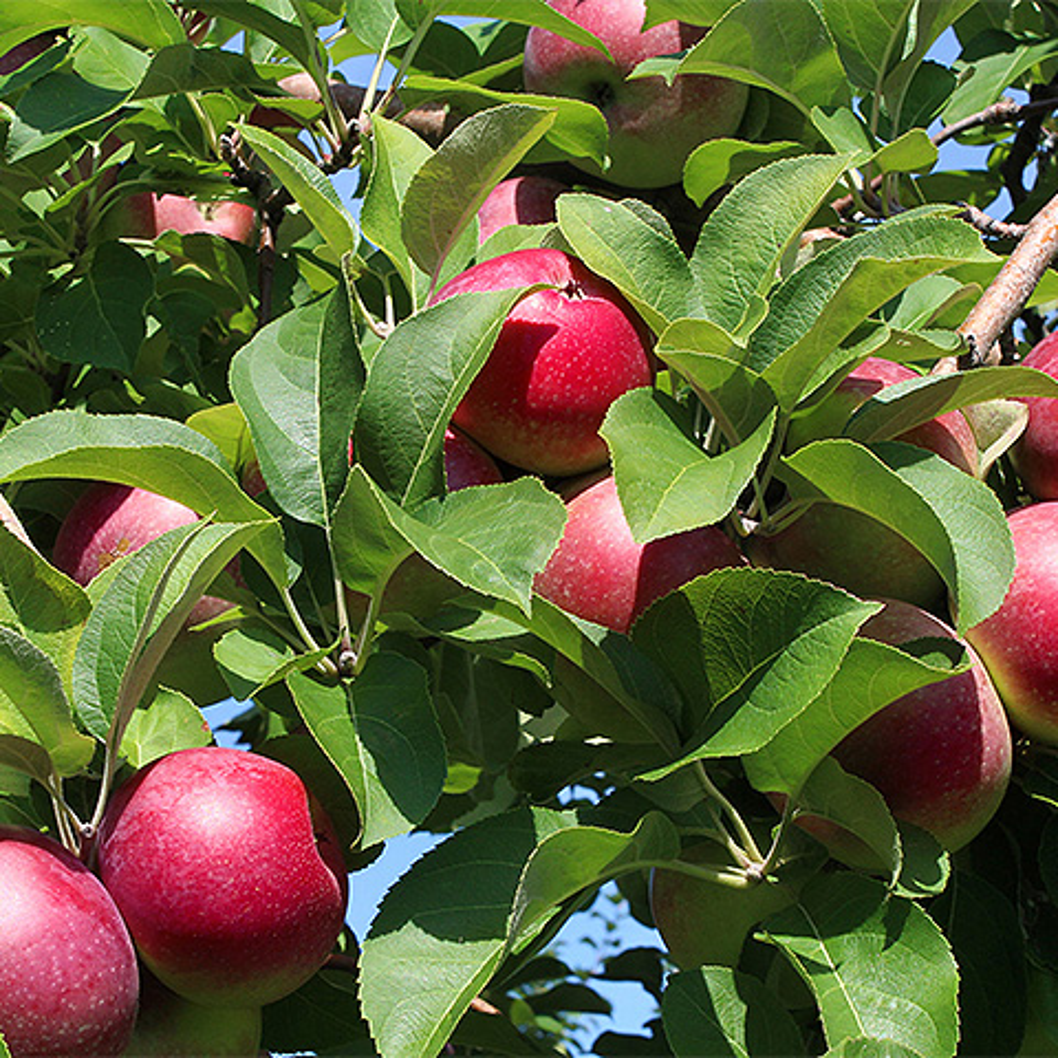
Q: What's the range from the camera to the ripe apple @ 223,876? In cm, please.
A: 57.5 cm
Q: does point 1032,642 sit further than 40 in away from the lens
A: no
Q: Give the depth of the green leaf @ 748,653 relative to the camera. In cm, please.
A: 59.3 cm
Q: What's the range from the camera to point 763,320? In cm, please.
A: 62.9 cm
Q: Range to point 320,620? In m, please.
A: 0.636 m
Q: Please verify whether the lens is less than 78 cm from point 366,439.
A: yes
